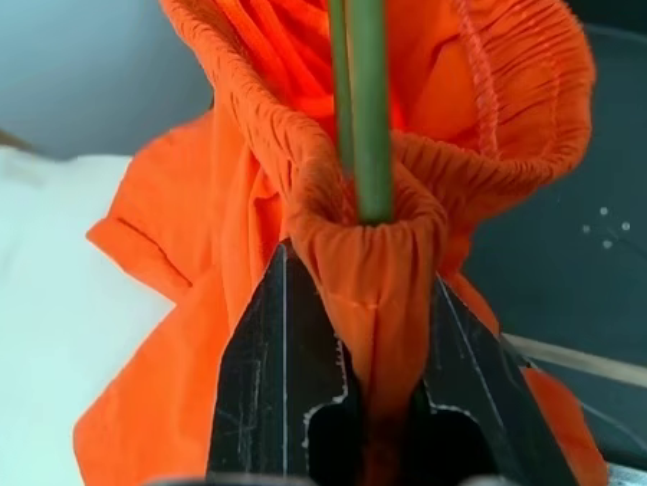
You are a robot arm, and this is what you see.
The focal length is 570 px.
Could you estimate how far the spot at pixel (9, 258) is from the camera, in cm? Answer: That's 44.7 cm.
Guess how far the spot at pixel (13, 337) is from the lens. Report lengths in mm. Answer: Roughly 412 mm from the viewpoint.
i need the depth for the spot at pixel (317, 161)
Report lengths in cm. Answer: Maybe 7.3 cm.
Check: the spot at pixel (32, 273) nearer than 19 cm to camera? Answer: no
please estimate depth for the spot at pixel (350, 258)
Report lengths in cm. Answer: Roughly 6.2 cm.
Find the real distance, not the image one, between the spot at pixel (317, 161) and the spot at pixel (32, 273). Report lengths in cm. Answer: It comes to 42.3 cm.
